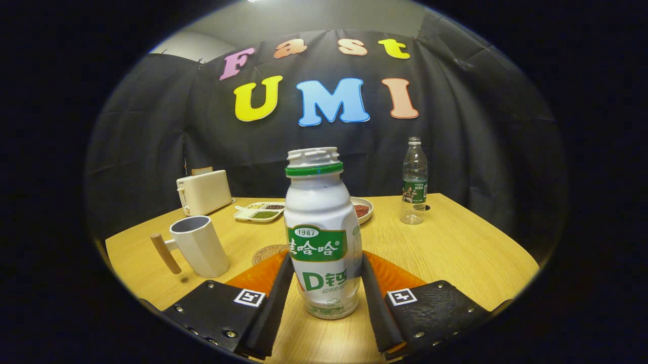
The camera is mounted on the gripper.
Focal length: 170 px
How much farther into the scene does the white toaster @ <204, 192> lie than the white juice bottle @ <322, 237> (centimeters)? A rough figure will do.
42

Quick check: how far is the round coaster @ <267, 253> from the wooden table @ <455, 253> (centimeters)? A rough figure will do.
34

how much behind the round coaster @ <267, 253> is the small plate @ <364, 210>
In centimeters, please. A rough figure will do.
15

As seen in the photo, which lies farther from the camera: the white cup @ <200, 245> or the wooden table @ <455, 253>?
wooden table

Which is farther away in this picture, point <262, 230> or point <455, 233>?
point <262, 230>

